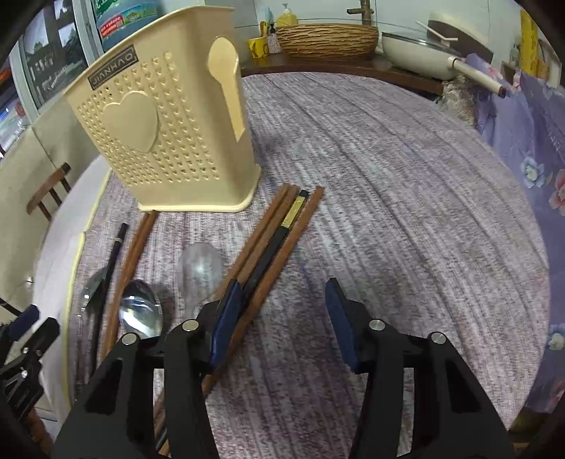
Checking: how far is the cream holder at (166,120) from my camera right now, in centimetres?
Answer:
11.0
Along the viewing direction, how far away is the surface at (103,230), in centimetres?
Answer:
19.0
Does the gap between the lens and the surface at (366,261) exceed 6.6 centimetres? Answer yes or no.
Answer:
yes
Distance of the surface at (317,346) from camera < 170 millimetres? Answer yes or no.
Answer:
yes
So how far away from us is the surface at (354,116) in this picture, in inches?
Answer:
10.3
